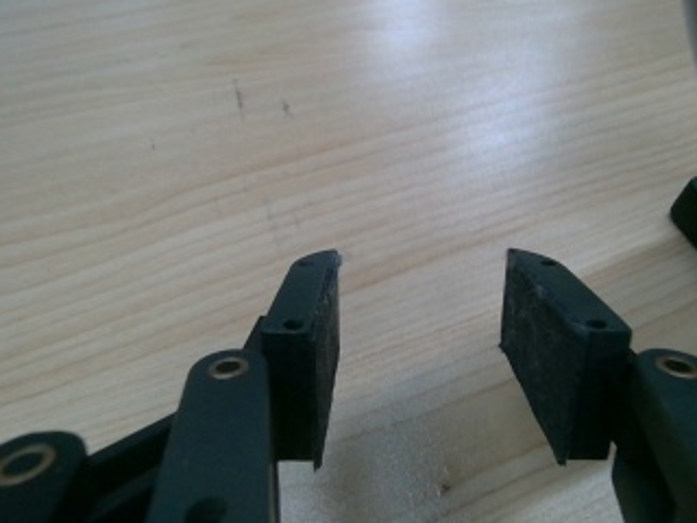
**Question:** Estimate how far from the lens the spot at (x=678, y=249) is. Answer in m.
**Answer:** Roughly 0.155 m from the viewpoint.

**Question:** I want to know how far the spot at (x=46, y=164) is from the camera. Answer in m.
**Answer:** Depth: 0.219 m.

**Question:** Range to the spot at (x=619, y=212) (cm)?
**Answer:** Maybe 16.8 cm.

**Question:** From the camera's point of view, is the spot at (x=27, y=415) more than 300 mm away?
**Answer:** Nope

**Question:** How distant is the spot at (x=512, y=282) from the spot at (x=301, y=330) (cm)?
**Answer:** Roughly 5.0 cm.

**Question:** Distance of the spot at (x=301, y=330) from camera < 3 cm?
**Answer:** Nope

